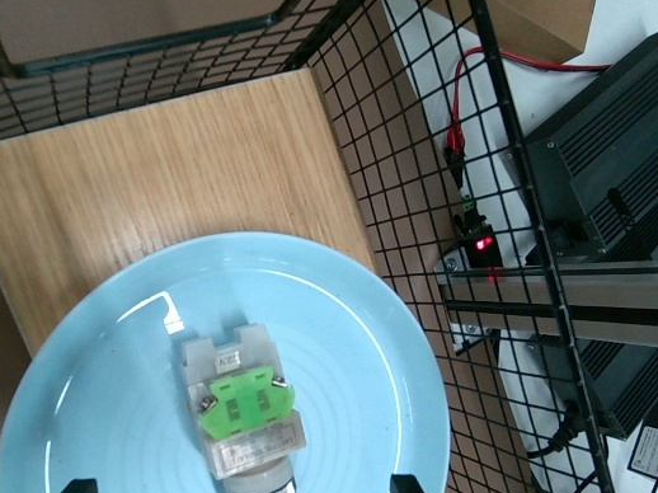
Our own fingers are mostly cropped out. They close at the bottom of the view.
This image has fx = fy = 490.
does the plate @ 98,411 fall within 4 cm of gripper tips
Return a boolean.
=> False
